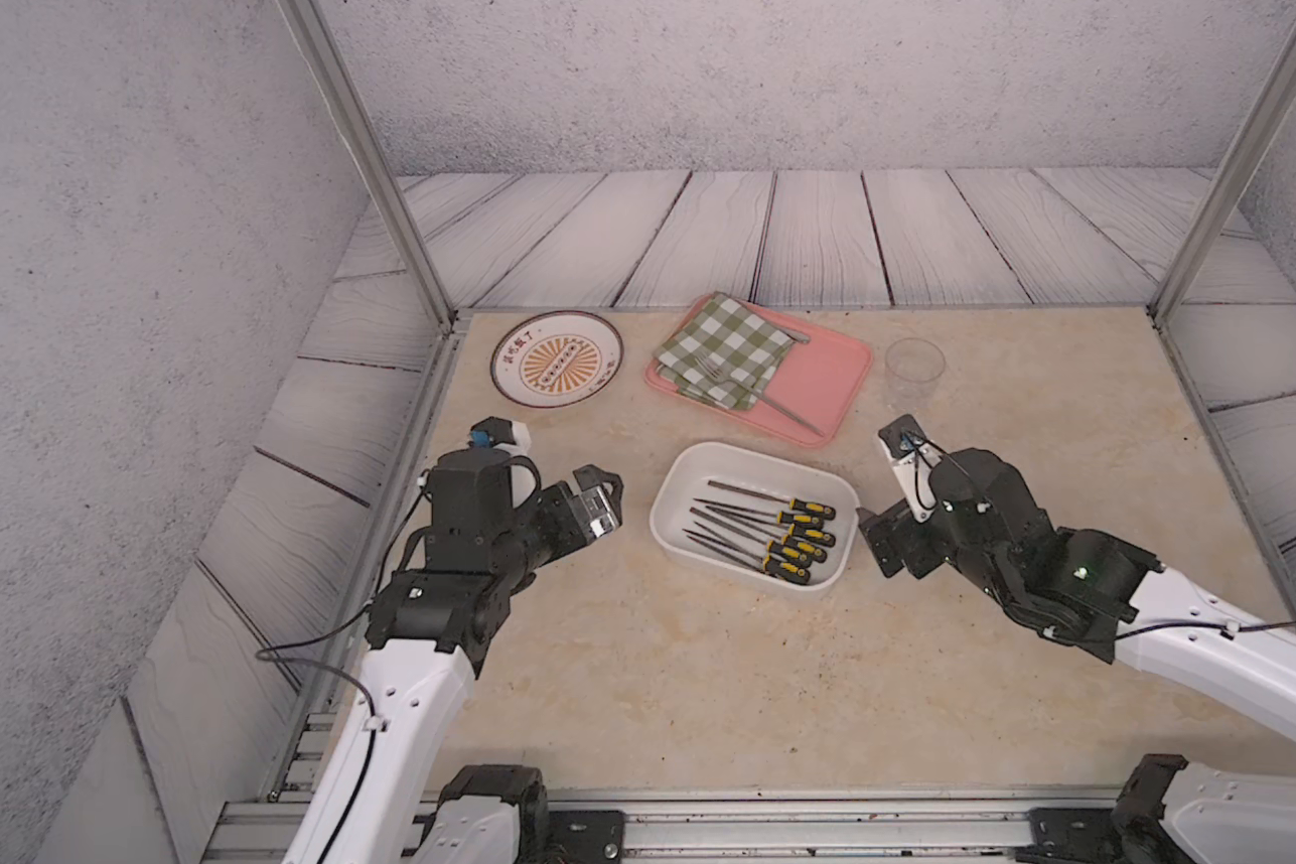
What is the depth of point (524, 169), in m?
1.07
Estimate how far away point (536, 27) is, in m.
0.93
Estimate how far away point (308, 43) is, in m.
0.90
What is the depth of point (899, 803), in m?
0.78
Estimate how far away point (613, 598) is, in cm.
92.8
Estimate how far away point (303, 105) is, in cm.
91.3
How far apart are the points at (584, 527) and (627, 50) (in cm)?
59.7
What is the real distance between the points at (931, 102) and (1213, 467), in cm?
63.8
